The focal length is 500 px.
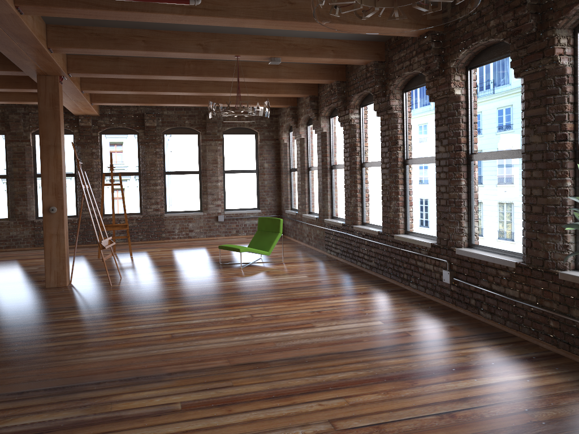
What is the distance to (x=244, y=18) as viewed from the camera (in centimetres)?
501

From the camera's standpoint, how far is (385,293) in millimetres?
6482

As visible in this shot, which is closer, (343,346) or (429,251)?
(343,346)

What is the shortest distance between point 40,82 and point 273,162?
6.75 m

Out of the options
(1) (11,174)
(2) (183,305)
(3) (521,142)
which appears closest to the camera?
(3) (521,142)

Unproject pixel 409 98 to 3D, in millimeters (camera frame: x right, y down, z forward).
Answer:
(1643, -1309, 6881)

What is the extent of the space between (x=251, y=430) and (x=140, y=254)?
796 cm

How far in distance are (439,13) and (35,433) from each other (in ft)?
11.1

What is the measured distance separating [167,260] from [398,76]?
5540 mm

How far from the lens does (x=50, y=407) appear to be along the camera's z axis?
3.42 m

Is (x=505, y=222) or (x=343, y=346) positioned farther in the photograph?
(x=505, y=222)

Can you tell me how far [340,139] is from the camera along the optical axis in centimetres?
939

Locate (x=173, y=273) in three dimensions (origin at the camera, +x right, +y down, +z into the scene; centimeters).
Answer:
(-191, 130, 821)

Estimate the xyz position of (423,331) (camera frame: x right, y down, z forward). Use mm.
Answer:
(1299, 1337, 4866)

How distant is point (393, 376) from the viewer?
3808mm

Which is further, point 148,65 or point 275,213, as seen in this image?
point 275,213

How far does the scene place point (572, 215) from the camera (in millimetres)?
4190

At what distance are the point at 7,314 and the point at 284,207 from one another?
25.4 feet

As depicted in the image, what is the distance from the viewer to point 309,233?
10.8 metres

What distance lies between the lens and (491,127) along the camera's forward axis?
5244mm

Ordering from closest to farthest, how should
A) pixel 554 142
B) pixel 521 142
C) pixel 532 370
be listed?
1. pixel 532 370
2. pixel 554 142
3. pixel 521 142

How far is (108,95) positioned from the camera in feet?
33.4

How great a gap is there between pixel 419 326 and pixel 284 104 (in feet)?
23.5
